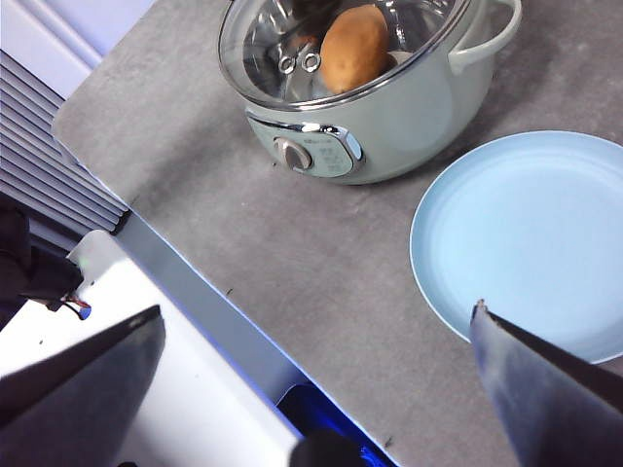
which nearer pixel [101, 417] vs the potato at [354, 48]: pixel [101, 417]
pixel [531, 153] distance from lens (cm): 39
range to pixel [396, 338] (cm): 38
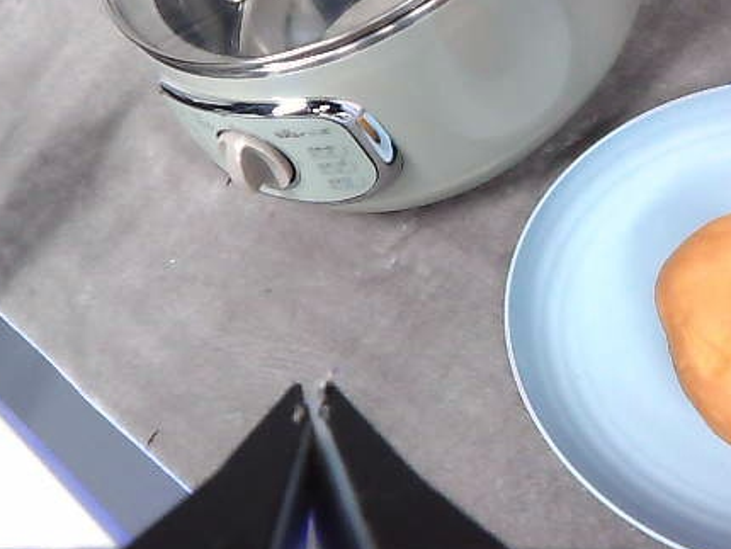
which nearer the steamer at [436, 73] vs pixel [604, 141]: steamer at [436, 73]
the plate at [587, 345] distance from lens (cm): 34
range to pixel [136, 347] (cm): 44
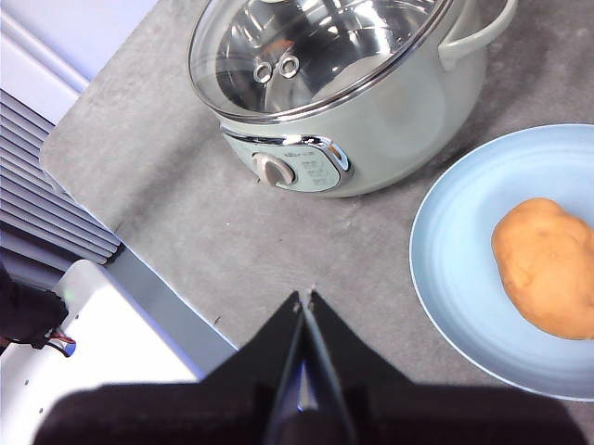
which nearer the potato at [548, 264] vs the plate at [455, 269]: potato
pixel [560, 384] distance from lens (cm): 26
range to pixel [387, 102] (cm): 29
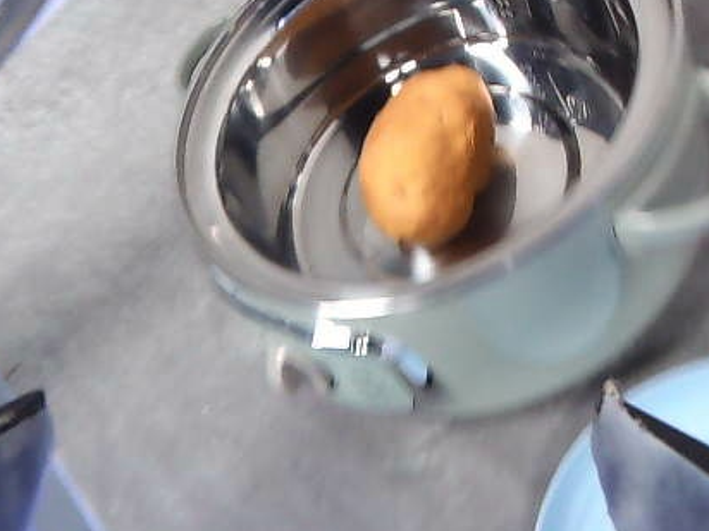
which nearer pixel [580, 292] vs the orange-brown potato at [431, 153]: pixel [580, 292]
pixel [9, 162] distance from lens (cm): 68
range to pixel [112, 215] (cm): 59
